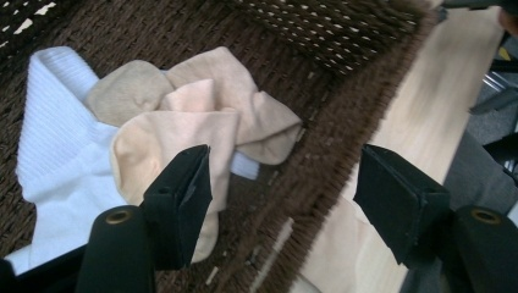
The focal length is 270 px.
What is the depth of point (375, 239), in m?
0.259
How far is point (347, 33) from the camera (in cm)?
21.1
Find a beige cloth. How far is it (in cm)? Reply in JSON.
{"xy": [214, 112], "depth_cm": 19.2}
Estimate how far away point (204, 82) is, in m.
0.195
